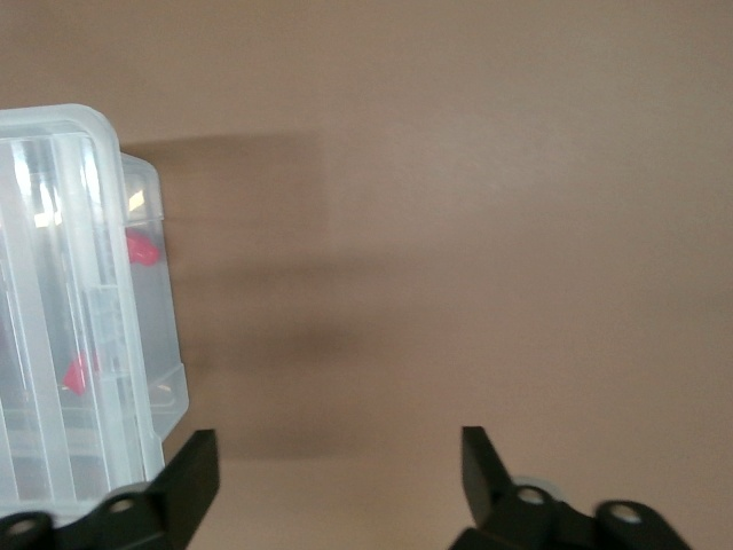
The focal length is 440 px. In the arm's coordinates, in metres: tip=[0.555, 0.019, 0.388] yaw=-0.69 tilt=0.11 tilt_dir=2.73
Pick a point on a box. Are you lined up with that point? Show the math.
Box: at (93, 378)
Spot straight below the gripper: (390, 280)
Gap right in the image ≈ -0.270 m
Gap up in the image ≈ -0.067 m
Image right, in the arm's axes = (cos(yaw), sin(yaw)) = (cos(-0.69), sin(-0.69)) = (0.771, -0.637)
Image up, in the arm's axes = (-sin(yaw), cos(yaw)) = (0.637, 0.771)
Move = gap right * image right + gap up * image up = -0.270 * (0.771, -0.637) + (-0.067) * (0.637, 0.771) = (-0.251, 0.120) m
Goal = tip + move = (0.555, 0.019) + (-0.251, 0.120) = (0.304, 0.139) m
Distance to move = sqrt((-0.251)^2 + 0.120^2) = 0.278 m
Lined up (within 0.02 m)? 0.278 >= 0.02, so no
